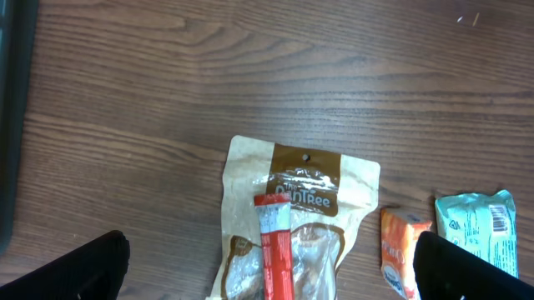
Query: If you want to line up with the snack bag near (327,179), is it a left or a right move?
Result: Going by the photo, right.
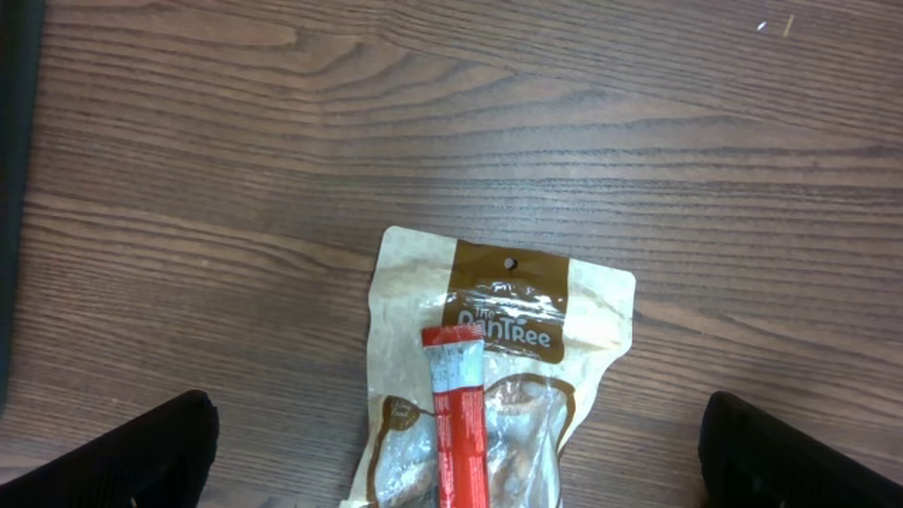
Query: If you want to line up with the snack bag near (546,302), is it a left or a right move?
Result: Going by the photo, right.
